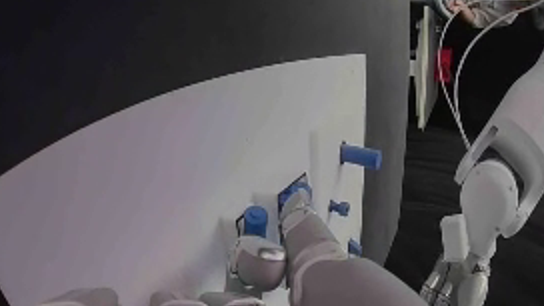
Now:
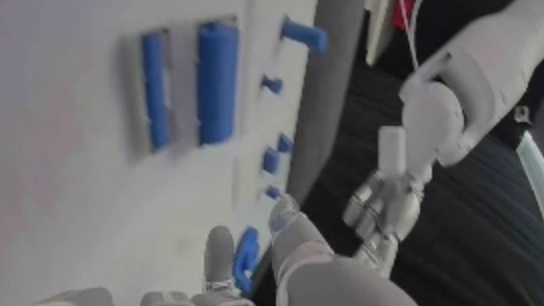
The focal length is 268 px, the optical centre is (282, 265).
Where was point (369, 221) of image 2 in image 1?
[440, 305]
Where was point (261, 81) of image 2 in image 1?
[329, 207]
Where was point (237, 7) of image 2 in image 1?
[303, 162]
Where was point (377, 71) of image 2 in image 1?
[429, 130]
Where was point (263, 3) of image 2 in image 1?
[324, 142]
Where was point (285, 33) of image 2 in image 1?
[343, 158]
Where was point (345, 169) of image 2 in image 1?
[414, 240]
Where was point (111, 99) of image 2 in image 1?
[217, 270]
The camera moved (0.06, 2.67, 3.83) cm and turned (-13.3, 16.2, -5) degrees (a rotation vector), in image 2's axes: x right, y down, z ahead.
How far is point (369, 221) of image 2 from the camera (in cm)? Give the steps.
In image 1: (440, 305)
Lens distortion: too large to triangulate
Estimated depth ≈ 36.9 cm
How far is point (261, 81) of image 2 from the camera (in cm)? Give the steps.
In image 1: (329, 207)
Lens distortion: too large to triangulate
Estimated depth ≈ 23.0 cm
